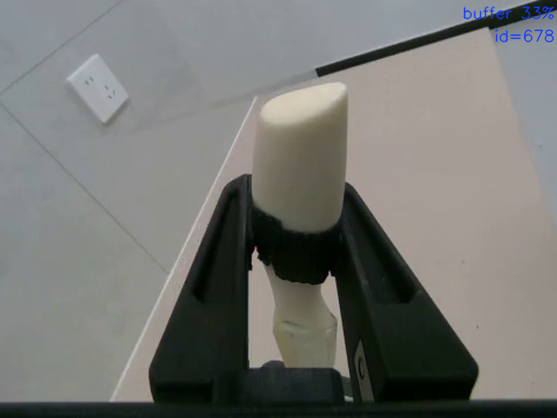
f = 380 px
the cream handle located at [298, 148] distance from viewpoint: 7.8 cm
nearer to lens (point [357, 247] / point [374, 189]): Point [357, 247]
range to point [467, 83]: 81.4 cm
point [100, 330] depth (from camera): 58.6 cm
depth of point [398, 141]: 73.7 cm
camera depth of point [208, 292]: 7.7 cm
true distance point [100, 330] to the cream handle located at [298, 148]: 61.7 cm
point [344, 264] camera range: 9.1 cm
